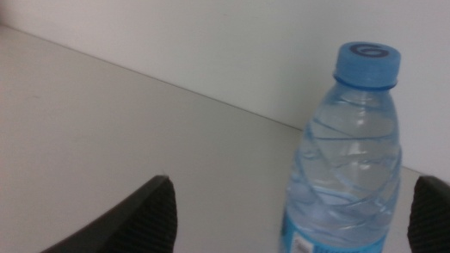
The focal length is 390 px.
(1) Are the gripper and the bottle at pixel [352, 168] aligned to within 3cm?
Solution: No.
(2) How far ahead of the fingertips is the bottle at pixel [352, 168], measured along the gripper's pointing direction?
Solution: Approx. 7.7cm.
